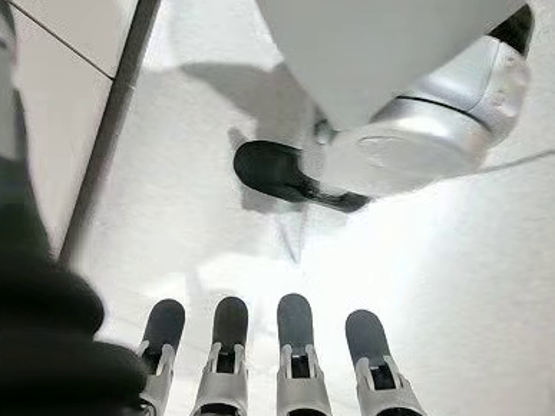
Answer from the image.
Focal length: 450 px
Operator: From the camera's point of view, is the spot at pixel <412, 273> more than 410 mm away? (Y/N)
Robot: Y.
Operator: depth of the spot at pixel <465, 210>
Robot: Around 560 mm.
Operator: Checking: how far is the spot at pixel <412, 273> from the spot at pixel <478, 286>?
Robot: Around 76 mm.
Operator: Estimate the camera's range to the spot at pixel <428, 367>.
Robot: Around 560 mm.
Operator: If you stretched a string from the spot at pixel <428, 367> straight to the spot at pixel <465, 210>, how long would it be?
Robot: Around 196 mm.
